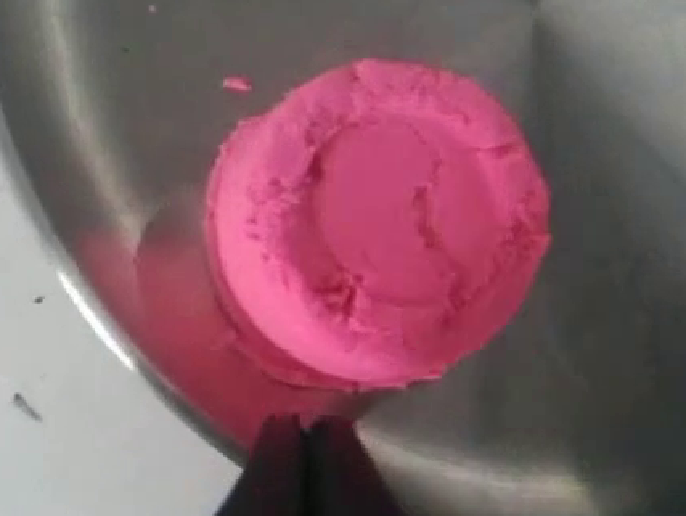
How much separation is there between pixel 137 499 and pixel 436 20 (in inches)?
5.11

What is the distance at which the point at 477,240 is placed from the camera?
160 millimetres

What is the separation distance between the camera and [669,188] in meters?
0.208

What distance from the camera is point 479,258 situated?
0.160 meters

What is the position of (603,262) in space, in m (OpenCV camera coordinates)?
(0.064, 0.001, 0.201)

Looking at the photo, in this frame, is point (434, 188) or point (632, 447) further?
point (632, 447)

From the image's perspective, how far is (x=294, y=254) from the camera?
0.487 ft

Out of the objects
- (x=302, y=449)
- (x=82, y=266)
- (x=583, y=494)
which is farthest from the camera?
(x=583, y=494)

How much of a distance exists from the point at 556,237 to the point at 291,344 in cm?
7.6

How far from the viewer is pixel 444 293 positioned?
156 mm

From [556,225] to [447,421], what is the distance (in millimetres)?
56

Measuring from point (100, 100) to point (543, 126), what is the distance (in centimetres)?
10.7

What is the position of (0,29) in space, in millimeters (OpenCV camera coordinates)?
(-69, -46, 158)

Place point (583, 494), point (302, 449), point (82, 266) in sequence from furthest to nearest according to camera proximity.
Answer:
1. point (583, 494)
2. point (82, 266)
3. point (302, 449)

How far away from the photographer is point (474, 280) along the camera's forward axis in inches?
6.25

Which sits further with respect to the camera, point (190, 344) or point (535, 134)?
point (535, 134)

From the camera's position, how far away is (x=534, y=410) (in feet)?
0.624

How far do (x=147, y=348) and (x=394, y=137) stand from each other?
6.5 cm

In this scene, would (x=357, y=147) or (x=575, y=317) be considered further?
(x=575, y=317)

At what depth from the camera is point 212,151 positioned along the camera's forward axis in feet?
0.573

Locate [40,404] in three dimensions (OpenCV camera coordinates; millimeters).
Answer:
(-61, 30, 158)

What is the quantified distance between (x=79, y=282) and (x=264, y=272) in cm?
3.8

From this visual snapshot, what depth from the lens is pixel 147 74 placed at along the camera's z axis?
0.173m
